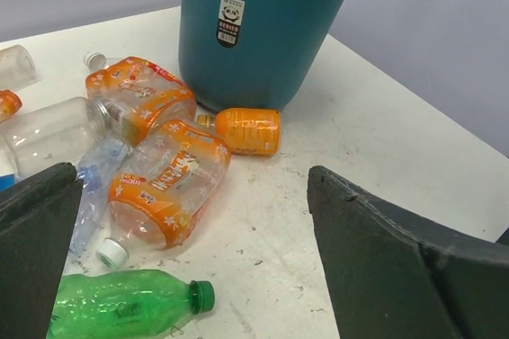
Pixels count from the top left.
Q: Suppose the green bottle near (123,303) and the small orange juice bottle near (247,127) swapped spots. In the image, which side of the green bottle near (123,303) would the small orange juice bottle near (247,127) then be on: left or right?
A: left
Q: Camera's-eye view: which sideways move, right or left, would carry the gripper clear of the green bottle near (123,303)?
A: right
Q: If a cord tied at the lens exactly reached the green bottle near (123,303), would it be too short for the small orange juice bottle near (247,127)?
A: yes
